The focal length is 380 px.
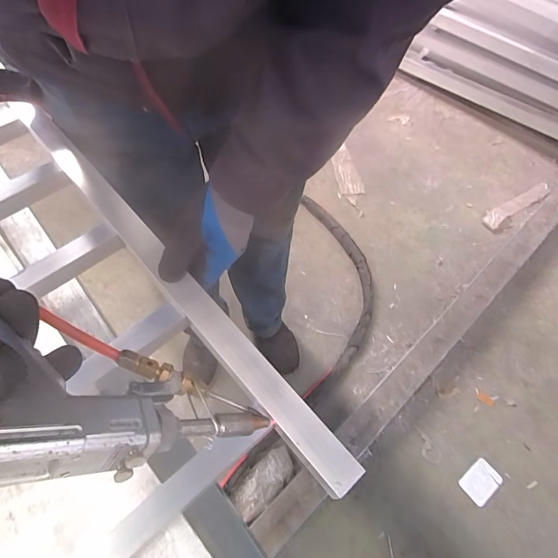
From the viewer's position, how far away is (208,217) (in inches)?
14.63

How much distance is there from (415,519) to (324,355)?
1.551ft

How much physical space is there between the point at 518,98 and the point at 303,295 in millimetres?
1506

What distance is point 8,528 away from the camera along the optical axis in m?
0.311

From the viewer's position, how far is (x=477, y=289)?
1.232 metres

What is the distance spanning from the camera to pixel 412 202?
1.522 metres

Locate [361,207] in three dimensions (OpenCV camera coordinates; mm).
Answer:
(314, -274, 1466)

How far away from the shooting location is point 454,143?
1692 mm

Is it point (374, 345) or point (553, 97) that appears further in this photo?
point (553, 97)

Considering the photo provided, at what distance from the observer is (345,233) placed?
137.9cm

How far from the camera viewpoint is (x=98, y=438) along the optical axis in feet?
0.676

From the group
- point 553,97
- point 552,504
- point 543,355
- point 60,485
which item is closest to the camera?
point 60,485

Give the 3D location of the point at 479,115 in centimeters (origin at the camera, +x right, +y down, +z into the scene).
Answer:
(93.8, -76.5, 178.6)

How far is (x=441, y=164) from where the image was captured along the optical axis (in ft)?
5.335

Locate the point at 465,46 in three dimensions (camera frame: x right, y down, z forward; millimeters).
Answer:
(940, -1175, 1930)

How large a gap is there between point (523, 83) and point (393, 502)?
6.365 ft

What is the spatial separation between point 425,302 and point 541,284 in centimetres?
43.7

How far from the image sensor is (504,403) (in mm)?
1132

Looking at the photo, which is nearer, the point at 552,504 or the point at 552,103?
the point at 552,504

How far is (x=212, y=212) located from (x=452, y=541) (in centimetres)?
106.7

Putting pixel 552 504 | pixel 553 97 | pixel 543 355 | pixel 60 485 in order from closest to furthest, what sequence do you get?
pixel 60 485, pixel 552 504, pixel 543 355, pixel 553 97

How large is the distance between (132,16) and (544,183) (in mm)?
1809
